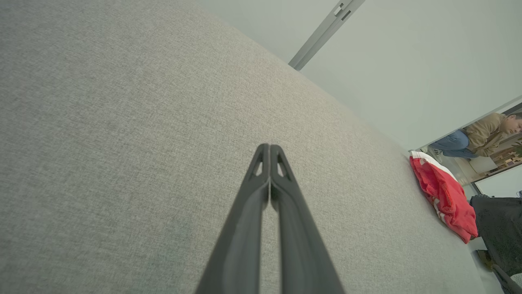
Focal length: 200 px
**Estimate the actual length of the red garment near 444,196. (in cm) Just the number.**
23.6

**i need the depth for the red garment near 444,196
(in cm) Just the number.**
42.7

